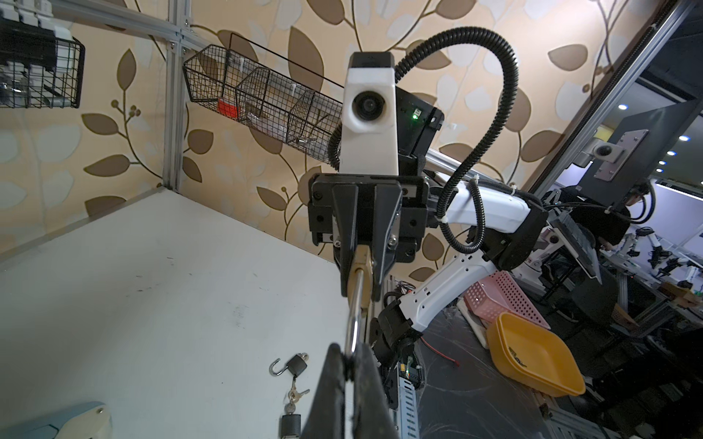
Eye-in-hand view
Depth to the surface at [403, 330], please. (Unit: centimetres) 49.4 cm or so.
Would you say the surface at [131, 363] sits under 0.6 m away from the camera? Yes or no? Yes
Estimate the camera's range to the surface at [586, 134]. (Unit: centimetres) That's 59.4 cm.
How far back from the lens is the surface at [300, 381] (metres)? 0.477 m, roughly.
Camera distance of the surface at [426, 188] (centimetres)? Somewhere near 20.4 cm.
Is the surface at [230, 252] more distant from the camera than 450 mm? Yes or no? Yes
